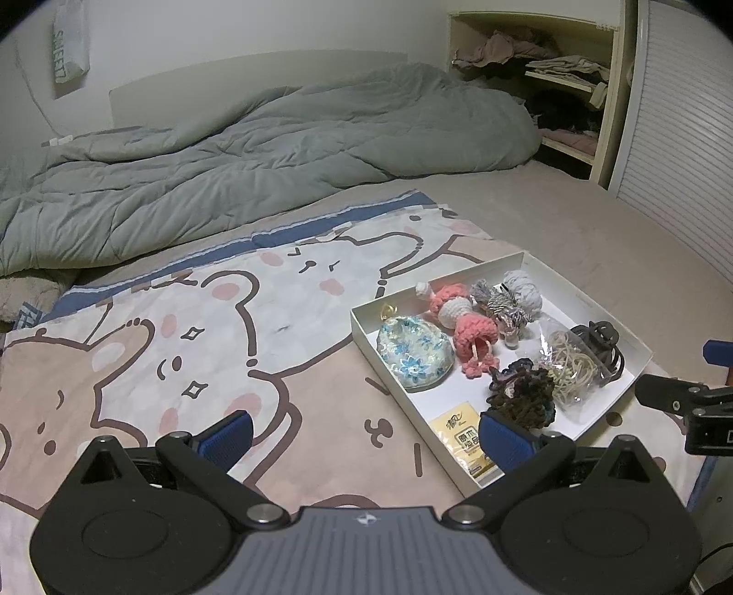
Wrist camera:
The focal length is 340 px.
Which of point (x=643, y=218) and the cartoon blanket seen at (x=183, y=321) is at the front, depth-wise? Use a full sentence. Of point (x=643, y=218) and the cartoon blanket seen at (x=183, y=321), the shallower in depth is the cartoon blanket seen at (x=183, y=321).
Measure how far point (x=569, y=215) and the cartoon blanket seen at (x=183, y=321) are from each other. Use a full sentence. Measured in 3D, the distance from point (x=569, y=215) to the cartoon blanket seen at (x=183, y=321) is 0.910 metres.
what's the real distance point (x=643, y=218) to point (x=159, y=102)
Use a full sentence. From point (x=643, y=218) to point (x=159, y=102) it is 1.619 metres.
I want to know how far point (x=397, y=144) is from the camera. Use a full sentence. The picture puts point (x=397, y=144) at a depth of 0.828 metres.
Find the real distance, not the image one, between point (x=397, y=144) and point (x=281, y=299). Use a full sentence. The vector from point (x=397, y=144) to point (x=281, y=299) has a length of 0.610 metres.
